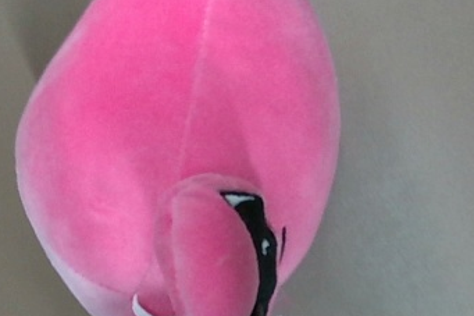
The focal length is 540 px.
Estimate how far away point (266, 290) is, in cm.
16.2
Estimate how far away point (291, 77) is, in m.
0.185
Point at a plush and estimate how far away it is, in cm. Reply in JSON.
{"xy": [185, 105], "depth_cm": 17.6}
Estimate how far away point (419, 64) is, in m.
0.291
